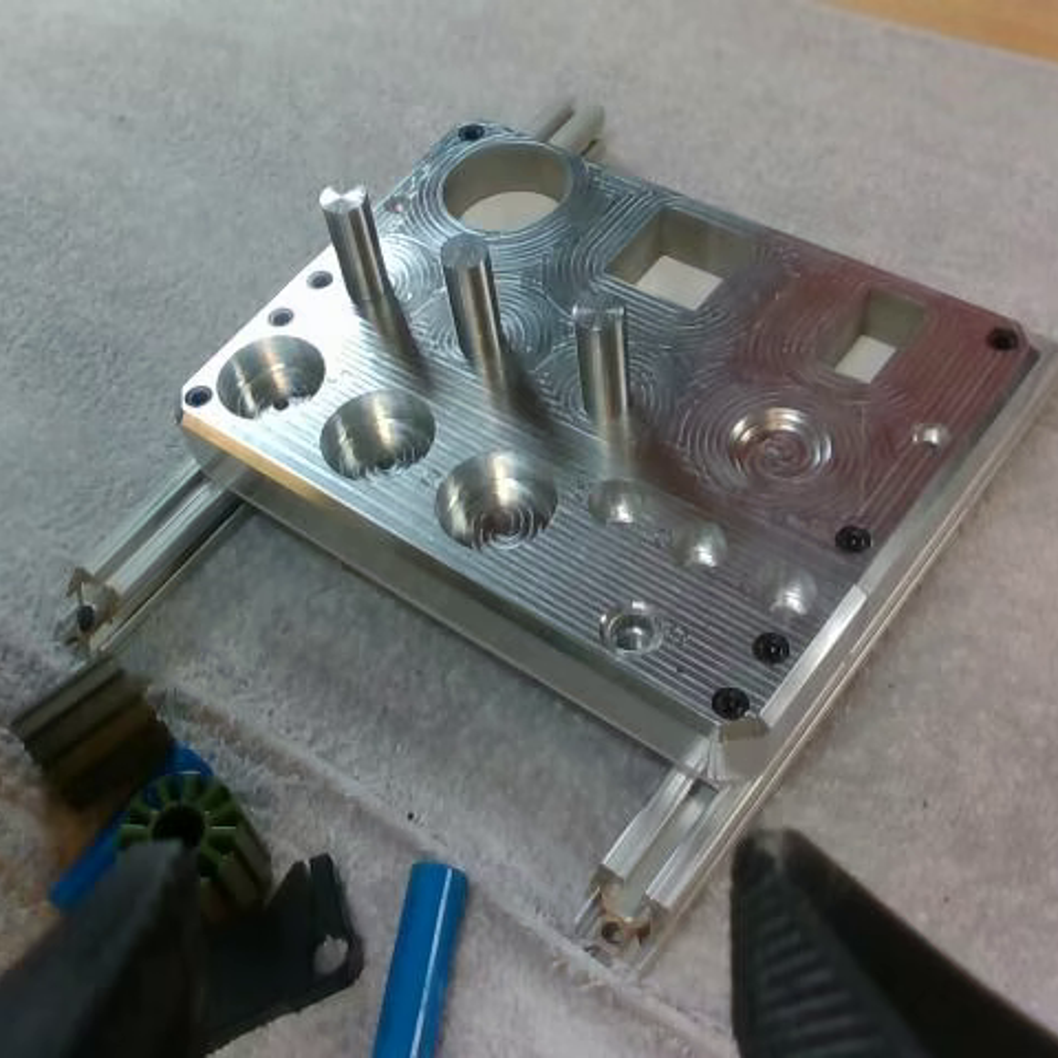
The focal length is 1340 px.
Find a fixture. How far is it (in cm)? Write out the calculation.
Location: (596, 441)
Opposite edges: (255, 312), (859, 669)
Size in pixels = √((859 - 255)² + (669 - 312)²) = 702 px
True size ≈ 24.5 cm
Depth = focal length × true size / size in pixels = 1340 × 24.5 / 702 = 46.8 cm
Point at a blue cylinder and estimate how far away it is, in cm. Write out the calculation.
Location: (422, 970)
Opposite edges: (390, 956), (453, 969)
Size in pixels = √((453 - 390)² + (969 - 956)²) = 64 px
True size ≈ 1.9 cm
Depth = focal length × true size / size in pixels = 1340 × 1.9 / 64 = 39.8 cm
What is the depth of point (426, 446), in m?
0.46
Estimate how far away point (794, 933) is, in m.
0.10
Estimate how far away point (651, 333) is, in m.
0.47
